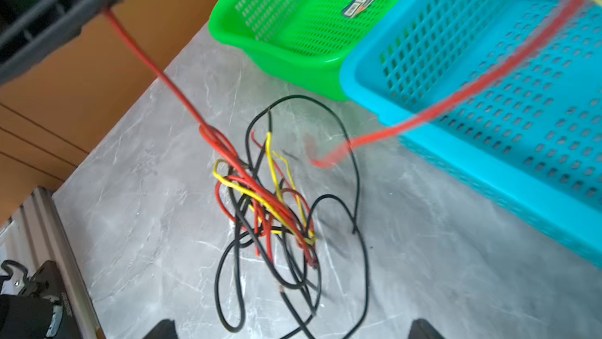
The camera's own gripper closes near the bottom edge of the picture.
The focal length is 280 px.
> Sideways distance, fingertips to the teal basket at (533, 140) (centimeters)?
Approximately 21.3 cm to the right.
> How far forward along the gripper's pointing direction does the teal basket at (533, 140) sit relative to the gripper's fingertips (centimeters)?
17.8 cm ahead.
